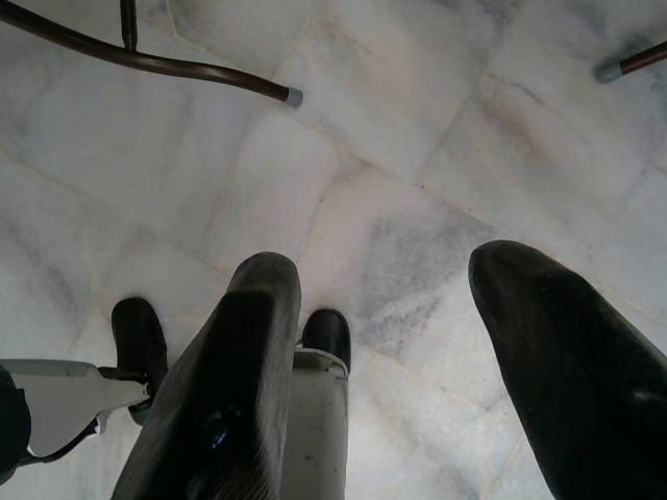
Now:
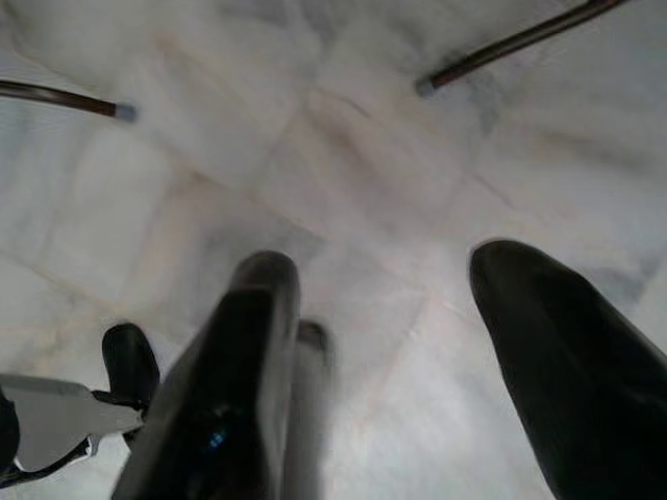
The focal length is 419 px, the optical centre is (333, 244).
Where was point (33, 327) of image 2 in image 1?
[196, 313]
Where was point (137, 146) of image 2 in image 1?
[301, 131]
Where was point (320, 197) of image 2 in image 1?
[492, 187]
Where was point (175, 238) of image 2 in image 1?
[341, 225]
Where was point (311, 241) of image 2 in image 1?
[482, 232]
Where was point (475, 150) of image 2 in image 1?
[658, 140]
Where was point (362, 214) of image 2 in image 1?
[535, 205]
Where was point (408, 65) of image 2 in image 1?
[586, 49]
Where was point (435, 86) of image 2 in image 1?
[623, 73]
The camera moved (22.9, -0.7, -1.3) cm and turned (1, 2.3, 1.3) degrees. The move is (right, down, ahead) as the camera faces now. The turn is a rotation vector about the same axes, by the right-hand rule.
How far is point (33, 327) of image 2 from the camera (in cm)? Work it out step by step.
In image 1: (196, 313)
Lens distortion: small
With the camera's turn undone = (196, 313) rotated by (-1, -2.3, -1.3) degrees = (178, 325)
Disparity in x = 178 - 33 = 145 px
Pixels from centre = 178 - 333 = -155 px
Depth = (focal length × move right - pixels from centre × move ahead) / disparity = (419 × 22.9 - (-155) × (-1.3)) / 145 = (9595.1 - 201.5) / 145 = 9393.6 / 145 = 64.8 cm
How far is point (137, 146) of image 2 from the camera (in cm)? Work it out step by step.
In image 1: (301, 131)
Lens distortion: small
With the camera's turn undone = (301, 131) rotated by (-1, -2.3, -1.3) degrees = (282, 139)
Disparity in x = 282 - 137 = 145 px
Pixels from centre = 282 - 333 = -51 px
Depth = (focal length × move right - pixels from centre × move ahead) / disparity = (419 × 22.9 - (-51) × (-1.3)) / 145 = (9595.1 - 66.3) / 145 = 9528.8 / 145 = 65.7 cm
